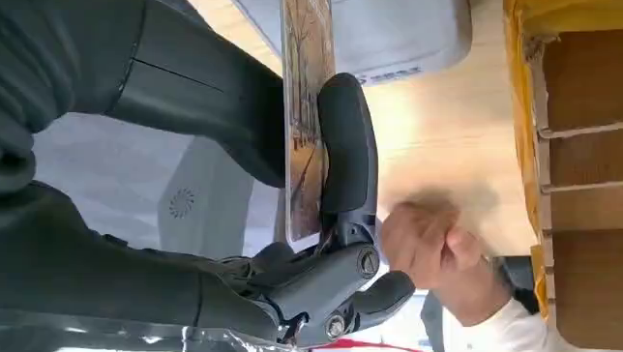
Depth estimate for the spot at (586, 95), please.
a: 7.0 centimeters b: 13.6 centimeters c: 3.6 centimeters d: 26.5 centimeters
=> b
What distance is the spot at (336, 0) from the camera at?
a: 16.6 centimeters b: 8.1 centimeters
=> a
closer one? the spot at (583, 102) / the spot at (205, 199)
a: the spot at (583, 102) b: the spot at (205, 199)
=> a
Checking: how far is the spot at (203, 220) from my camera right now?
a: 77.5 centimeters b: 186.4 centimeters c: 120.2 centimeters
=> c
